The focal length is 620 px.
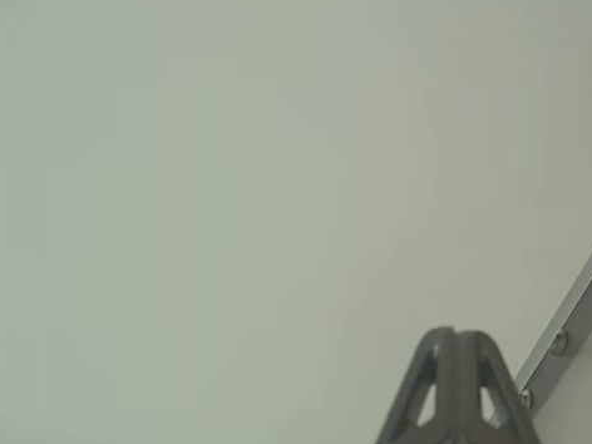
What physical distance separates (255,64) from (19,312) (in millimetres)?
376

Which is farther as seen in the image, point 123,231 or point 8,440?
point 8,440

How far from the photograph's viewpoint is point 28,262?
70.8 centimetres

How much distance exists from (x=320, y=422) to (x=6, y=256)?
0.404m

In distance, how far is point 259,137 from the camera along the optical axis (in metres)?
0.648

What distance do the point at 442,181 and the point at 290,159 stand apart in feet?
0.529

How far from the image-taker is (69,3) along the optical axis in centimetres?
60.2

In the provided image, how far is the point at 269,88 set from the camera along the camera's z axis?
2.058 feet

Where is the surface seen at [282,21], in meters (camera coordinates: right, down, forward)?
(-0.009, -0.182, 0.602)

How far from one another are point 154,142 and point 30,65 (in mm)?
119

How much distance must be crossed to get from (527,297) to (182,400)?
1.466 ft

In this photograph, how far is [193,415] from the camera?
2.626 ft

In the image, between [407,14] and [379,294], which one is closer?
[407,14]

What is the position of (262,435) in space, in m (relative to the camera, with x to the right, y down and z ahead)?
(-0.045, 0.282, 0.813)

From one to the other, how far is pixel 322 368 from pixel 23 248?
34.7 cm

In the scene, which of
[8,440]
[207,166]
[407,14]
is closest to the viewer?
[407,14]

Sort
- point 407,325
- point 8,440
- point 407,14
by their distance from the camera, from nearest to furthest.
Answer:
1. point 407,14
2. point 407,325
3. point 8,440

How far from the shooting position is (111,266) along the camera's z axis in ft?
2.327

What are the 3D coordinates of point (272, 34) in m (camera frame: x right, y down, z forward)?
(-0.018, -0.171, 0.607)

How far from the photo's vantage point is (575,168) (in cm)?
64.5

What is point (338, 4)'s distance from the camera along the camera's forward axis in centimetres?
59.3

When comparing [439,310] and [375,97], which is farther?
[439,310]

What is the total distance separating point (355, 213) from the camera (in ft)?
2.223
